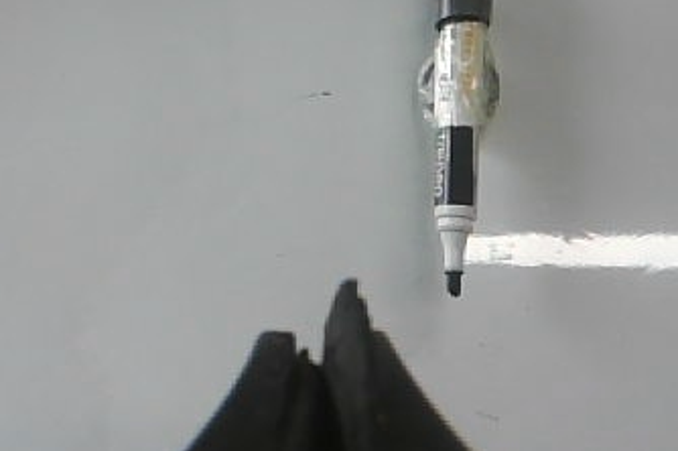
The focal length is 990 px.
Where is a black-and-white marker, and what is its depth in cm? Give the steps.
Pixel: (461, 98)
Edges: (421, 106), (496, 106)
Apparent size = 496 - 421 = 75 px
Physical size: about 2.7 cm
Depth = focal length * physical size / apparent size = 990 * 2.7 / 75 = 35.6 cm
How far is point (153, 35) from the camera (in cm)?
38.4
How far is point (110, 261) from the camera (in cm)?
37.1
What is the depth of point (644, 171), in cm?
36.5
